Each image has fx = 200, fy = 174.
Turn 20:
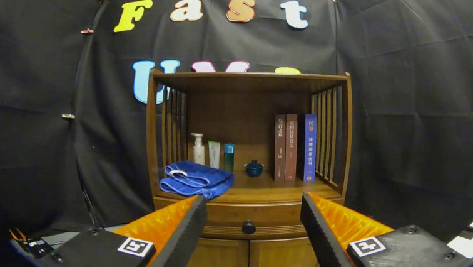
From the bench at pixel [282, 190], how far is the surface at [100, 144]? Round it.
about 125 cm
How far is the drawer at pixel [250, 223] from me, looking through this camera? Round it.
about 51 cm
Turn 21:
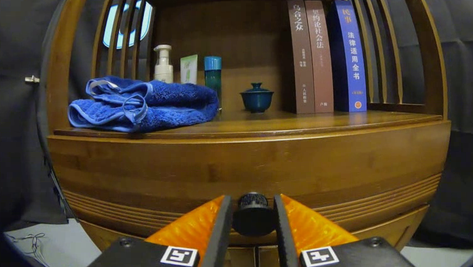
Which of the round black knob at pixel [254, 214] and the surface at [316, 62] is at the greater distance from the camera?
the surface at [316, 62]
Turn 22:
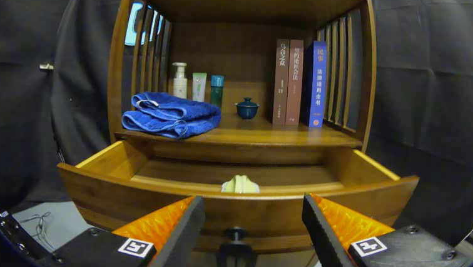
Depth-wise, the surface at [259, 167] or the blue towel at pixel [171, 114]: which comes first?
the blue towel at pixel [171, 114]
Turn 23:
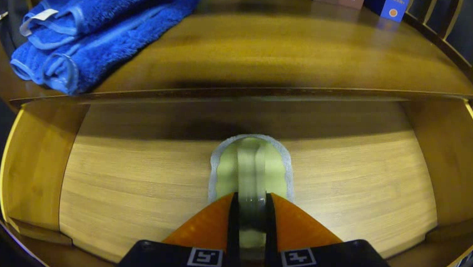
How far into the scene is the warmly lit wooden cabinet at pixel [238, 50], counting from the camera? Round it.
about 13 cm
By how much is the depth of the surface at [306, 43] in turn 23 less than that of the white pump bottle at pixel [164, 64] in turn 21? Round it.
29 cm
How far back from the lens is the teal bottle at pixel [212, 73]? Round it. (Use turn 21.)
about 43 cm
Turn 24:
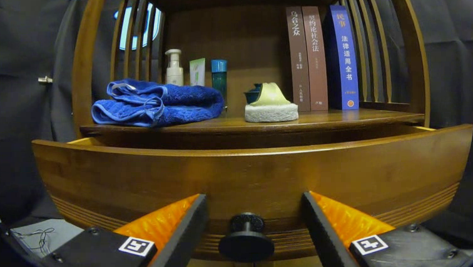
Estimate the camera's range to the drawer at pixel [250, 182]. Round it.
about 15 cm
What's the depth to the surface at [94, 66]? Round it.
about 90 cm
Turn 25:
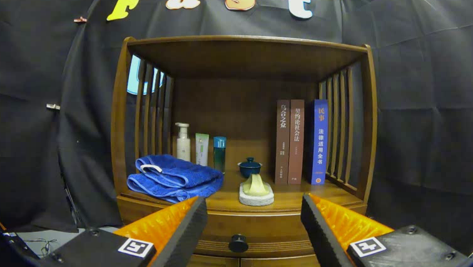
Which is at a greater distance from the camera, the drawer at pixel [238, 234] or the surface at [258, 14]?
the surface at [258, 14]
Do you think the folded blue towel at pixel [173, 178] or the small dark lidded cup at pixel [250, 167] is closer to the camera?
the folded blue towel
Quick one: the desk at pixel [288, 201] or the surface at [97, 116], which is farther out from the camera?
the surface at [97, 116]
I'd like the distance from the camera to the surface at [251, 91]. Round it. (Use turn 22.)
about 70 cm
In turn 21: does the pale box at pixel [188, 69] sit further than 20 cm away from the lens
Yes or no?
yes
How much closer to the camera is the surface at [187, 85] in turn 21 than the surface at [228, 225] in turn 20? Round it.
26 cm
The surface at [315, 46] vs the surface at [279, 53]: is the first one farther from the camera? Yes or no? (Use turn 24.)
no
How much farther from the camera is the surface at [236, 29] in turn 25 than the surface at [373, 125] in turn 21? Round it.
87 cm
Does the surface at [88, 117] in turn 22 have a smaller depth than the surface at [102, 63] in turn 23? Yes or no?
no
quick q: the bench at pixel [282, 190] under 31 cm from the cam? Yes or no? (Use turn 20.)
no
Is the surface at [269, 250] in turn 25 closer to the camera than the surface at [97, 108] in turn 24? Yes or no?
no
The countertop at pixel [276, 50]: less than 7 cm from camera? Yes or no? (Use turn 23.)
no
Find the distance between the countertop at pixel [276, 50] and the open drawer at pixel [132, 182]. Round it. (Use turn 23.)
about 20 cm
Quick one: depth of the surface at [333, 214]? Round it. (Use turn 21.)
about 18 cm
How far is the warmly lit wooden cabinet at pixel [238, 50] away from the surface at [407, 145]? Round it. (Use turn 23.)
about 25 cm
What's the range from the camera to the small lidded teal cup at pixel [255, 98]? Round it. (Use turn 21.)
about 41 cm
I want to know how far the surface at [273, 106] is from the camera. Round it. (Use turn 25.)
about 72 cm
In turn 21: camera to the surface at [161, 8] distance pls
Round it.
about 48 cm
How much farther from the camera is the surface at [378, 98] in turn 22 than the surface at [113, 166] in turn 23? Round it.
60 cm
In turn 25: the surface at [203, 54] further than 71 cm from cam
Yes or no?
no
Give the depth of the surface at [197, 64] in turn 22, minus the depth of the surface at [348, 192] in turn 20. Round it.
-44 cm
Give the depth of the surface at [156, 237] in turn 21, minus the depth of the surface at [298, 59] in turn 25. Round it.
-37 cm
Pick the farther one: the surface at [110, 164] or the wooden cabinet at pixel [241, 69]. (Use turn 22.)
the wooden cabinet at pixel [241, 69]
